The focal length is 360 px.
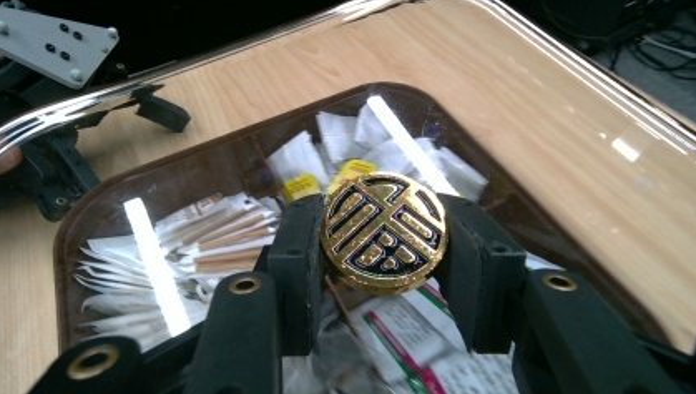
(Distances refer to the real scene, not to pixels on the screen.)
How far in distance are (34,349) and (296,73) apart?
31.0cm

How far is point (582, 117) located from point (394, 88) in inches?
7.65

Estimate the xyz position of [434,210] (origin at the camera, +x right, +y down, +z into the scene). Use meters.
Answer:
(0.021, 0.003, 0.090)

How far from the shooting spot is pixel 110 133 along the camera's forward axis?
336mm

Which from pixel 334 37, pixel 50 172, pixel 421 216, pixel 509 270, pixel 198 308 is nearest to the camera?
pixel 509 270

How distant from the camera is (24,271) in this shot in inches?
10.20

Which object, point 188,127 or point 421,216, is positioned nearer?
point 421,216

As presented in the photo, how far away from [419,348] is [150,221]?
0.187 metres

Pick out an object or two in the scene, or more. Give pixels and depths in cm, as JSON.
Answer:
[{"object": "round gold-and-black knob", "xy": [384, 231], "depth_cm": 8.8}]

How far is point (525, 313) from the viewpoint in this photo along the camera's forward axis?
67 millimetres

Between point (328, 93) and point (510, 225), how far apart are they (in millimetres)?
219

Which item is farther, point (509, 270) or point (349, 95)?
point (349, 95)

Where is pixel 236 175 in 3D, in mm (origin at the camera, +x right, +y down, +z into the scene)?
(-82, -16, 266)

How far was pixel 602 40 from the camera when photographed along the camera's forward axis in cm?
135.7

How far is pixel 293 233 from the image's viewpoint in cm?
7.8

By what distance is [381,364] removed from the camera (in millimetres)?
174

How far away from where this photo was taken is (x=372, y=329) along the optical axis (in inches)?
8.01

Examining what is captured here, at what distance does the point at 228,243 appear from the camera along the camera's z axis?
22.1cm
